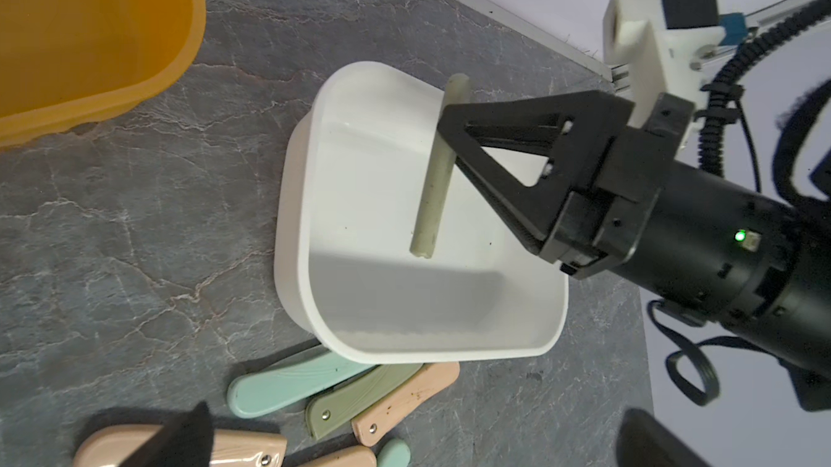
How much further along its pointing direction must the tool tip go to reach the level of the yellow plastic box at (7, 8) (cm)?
Looks like 15.1 cm.
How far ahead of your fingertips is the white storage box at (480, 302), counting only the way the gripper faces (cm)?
Estimated 23.4 cm.
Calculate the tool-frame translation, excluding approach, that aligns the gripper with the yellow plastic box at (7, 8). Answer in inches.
Go 7.3 in to the left and 3.0 in up.
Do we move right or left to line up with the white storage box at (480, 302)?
The white storage box at (480, 302)? right.
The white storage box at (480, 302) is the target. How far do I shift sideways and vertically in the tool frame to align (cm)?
The in-plane displacement from the gripper axis to the white storage box at (480, 302) amounts to 7.2 cm to the right and 15.8 cm down.
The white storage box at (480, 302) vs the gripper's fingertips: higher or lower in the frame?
The white storage box at (480, 302) is higher in the frame.
